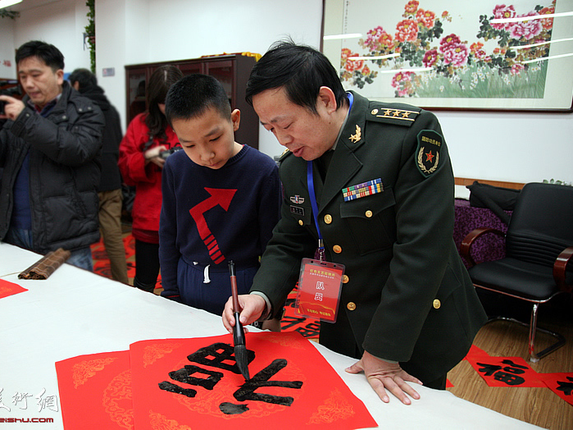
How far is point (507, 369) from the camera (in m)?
2.14
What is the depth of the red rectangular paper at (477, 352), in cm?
234.0
